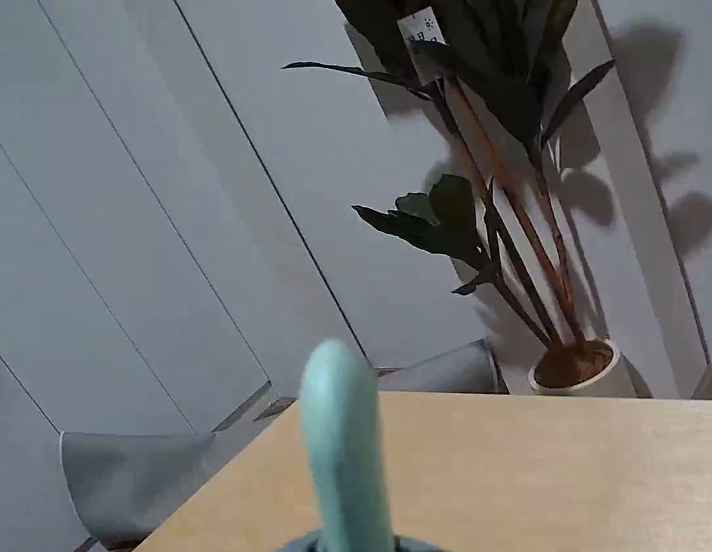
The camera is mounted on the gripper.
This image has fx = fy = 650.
* **the surface at (68, 419) z-depth:** 2.19 metres.
* **camera-to-surface at (522, 82) distance:** 1.22 metres.
* **nearest to cam (the surface at (379, 286)|the surface at (606, 491)):** The surface at (606, 491).
* **front-most of the surface at (696, 356), the surface at (194, 539):** The surface at (194, 539).
* **range to the surface at (224, 166):** 2.22 metres.
* **the surface at (606, 491)–the surface at (224, 166) distance:** 2.06 metres.
